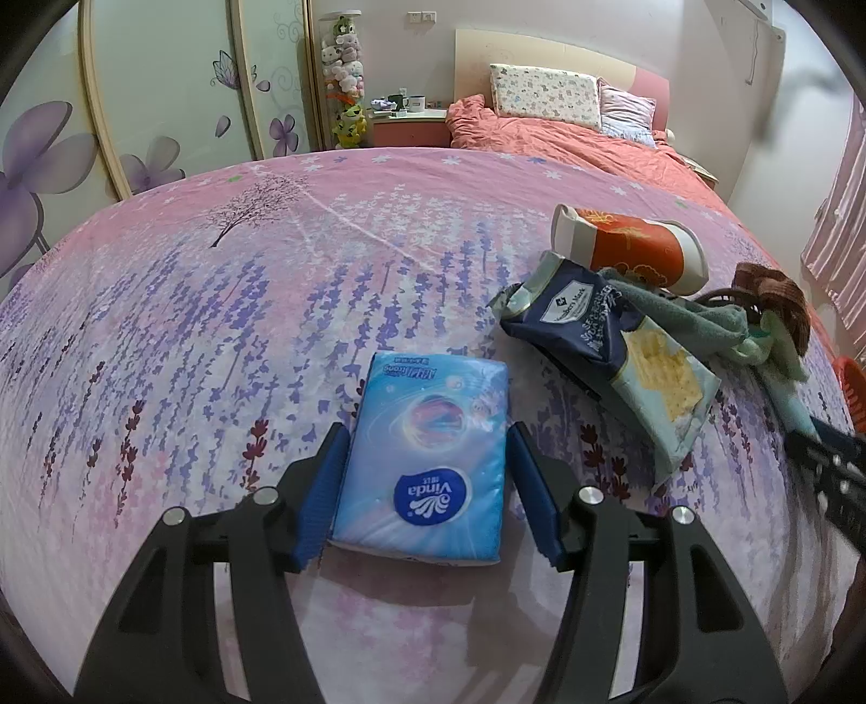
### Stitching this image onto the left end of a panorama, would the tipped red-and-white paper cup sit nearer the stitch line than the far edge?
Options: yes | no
yes

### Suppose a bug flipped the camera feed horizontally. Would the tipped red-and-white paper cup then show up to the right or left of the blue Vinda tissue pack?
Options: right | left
left

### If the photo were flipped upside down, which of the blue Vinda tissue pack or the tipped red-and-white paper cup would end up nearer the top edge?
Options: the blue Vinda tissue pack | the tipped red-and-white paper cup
the blue Vinda tissue pack

